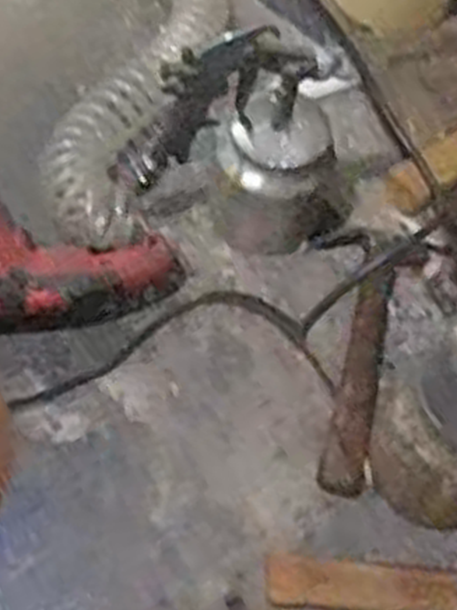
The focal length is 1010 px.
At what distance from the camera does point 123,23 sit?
1.071 meters

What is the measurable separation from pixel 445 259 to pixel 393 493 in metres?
0.233

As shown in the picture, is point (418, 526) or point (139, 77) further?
point (139, 77)

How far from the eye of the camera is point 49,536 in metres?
0.765

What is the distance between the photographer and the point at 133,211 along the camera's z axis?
0.892 m

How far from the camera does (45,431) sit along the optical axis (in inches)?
31.80

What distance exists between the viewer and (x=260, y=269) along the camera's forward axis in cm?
92.1

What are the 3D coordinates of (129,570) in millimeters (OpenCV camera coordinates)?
(-72, 185, 763)

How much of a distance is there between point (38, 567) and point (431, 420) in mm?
294

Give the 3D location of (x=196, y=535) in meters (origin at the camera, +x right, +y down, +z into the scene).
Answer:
(-0.025, 0.164, 0.779)

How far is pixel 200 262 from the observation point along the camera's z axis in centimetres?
91.8

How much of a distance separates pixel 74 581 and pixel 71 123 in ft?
1.286

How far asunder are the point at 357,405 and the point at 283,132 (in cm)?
22.3

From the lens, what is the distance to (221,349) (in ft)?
2.839

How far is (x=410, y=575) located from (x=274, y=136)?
34.1cm

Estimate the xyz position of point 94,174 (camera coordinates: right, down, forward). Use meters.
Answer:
(-0.119, -0.115, 0.885)

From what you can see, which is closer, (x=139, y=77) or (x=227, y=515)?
(x=227, y=515)

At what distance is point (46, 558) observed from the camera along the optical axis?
757 mm

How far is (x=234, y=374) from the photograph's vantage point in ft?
2.825

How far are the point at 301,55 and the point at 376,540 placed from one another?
0.363 metres
